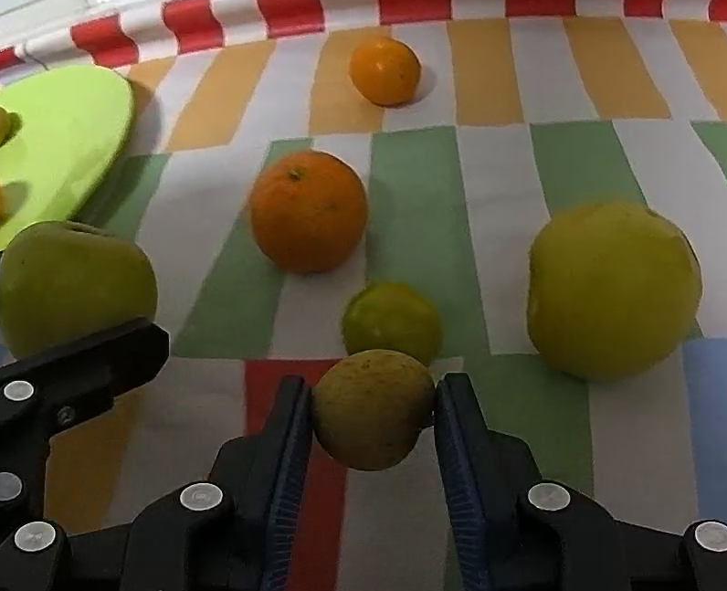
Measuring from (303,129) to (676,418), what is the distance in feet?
0.65

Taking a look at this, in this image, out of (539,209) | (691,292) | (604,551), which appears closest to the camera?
(604,551)

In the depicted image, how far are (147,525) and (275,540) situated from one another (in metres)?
0.02

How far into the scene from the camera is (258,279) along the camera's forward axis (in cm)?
19.9

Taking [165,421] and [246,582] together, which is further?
[165,421]

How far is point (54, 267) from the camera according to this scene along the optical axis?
0.429 feet

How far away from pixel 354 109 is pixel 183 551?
22.7 centimetres

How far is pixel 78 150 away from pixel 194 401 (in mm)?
171

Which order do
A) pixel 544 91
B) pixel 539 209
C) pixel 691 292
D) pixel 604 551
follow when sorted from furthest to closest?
pixel 544 91
pixel 539 209
pixel 691 292
pixel 604 551

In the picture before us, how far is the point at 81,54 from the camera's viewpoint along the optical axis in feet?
1.07

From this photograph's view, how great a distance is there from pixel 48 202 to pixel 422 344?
0.658 feet

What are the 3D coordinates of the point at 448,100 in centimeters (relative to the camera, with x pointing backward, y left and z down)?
(-25.0, -4.0, -9.1)

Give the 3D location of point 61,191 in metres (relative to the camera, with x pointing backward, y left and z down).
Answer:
(-0.241, 0.146, -0.047)

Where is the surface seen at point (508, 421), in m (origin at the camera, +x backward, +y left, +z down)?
(-0.153, -0.040, 0.036)

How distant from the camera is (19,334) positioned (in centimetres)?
13.1

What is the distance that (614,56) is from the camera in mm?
259

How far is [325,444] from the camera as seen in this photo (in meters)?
0.12

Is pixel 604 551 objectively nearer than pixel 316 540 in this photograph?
Yes

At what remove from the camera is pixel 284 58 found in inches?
11.82

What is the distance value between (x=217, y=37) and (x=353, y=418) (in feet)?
0.96

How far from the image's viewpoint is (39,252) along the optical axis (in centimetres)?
13.1

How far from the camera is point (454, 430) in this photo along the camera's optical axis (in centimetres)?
10.0

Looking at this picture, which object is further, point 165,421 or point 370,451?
point 165,421
